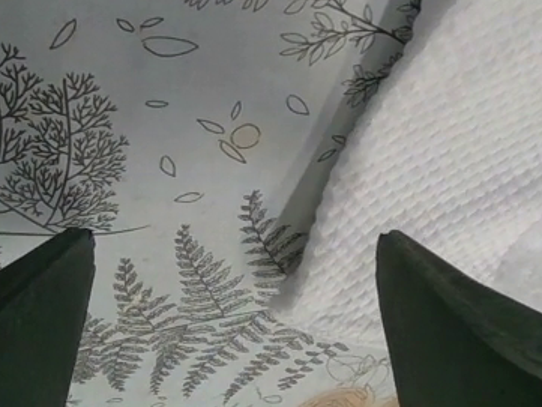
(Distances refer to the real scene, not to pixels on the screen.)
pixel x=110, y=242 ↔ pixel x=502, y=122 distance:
102 millimetres
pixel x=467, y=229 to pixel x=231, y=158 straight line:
73 millimetres
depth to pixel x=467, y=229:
185 millimetres
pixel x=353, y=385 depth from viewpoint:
261 millimetres
